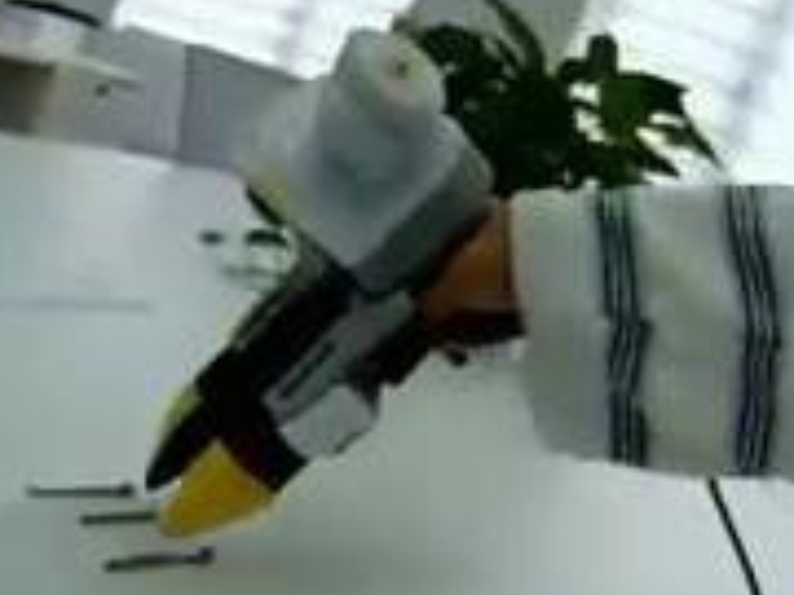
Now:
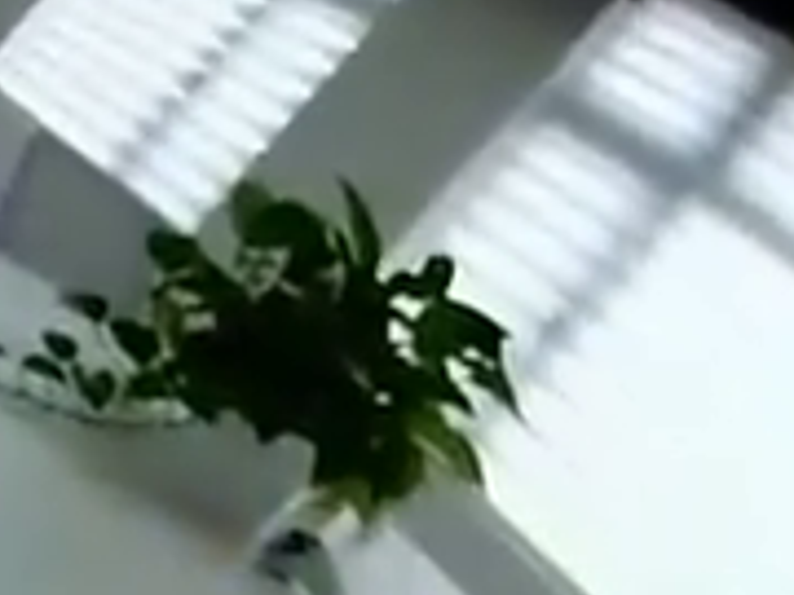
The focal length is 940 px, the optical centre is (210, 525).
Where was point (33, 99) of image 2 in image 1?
[173, 25]
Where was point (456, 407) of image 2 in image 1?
[661, 173]
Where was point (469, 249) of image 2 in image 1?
[630, 32]
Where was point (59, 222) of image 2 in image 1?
[237, 119]
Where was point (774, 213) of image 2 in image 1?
out of view
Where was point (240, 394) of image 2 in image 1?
hidden
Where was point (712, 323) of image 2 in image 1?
out of view
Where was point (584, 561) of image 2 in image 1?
out of view
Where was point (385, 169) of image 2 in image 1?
out of view
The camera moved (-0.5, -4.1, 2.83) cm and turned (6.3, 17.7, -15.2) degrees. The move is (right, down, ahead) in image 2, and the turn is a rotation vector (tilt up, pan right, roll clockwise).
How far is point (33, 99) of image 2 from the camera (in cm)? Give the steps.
Same point in image 1: (173, 25)
Lens distortion: too large to triangulate
Estimated depth ≈ 378.9 cm
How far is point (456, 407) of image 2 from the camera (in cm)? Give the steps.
Same point in image 1: (661, 173)
Lens distortion: too large to triangulate
Estimated depth ≈ 92.0 cm
